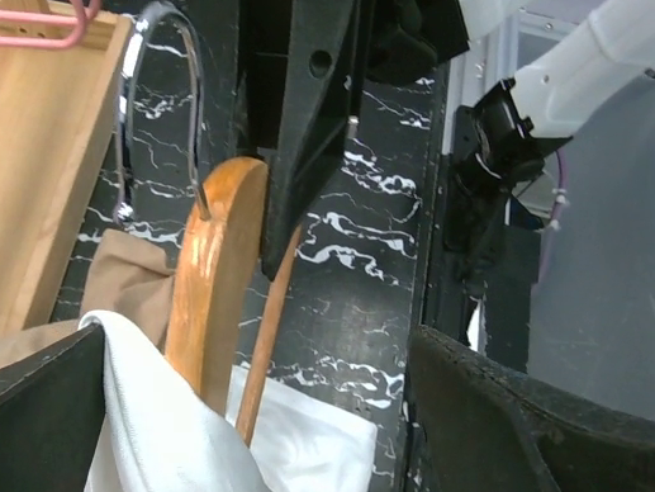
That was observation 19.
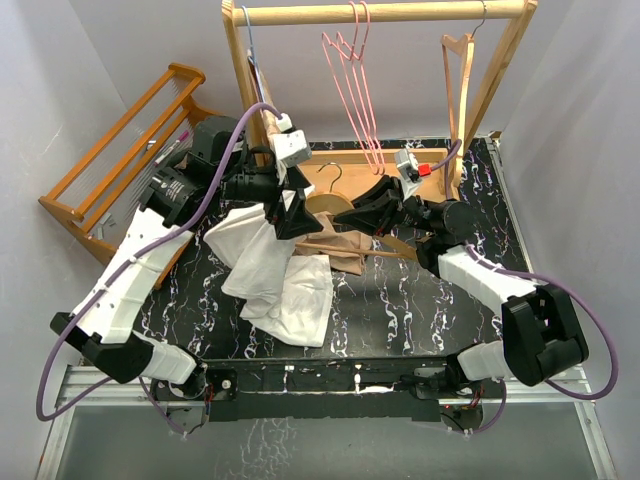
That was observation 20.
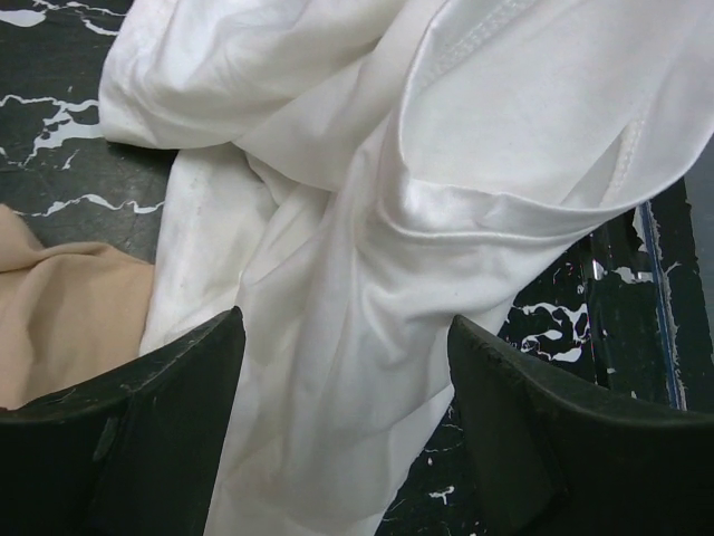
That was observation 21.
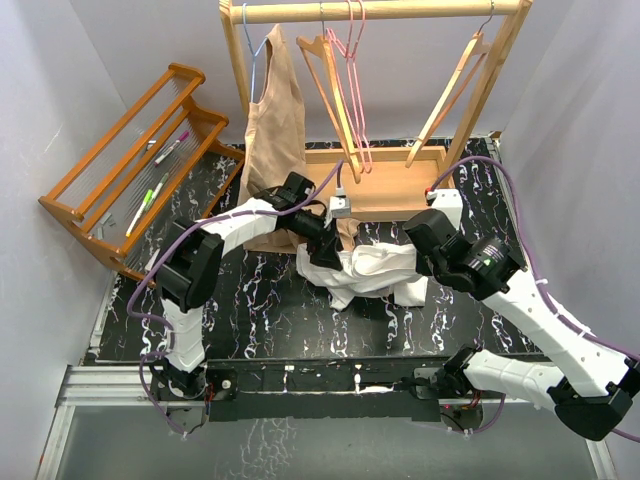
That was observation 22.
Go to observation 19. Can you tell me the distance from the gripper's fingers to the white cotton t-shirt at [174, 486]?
It measures 5cm.
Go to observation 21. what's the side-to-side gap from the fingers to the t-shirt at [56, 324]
11cm left, more or less.
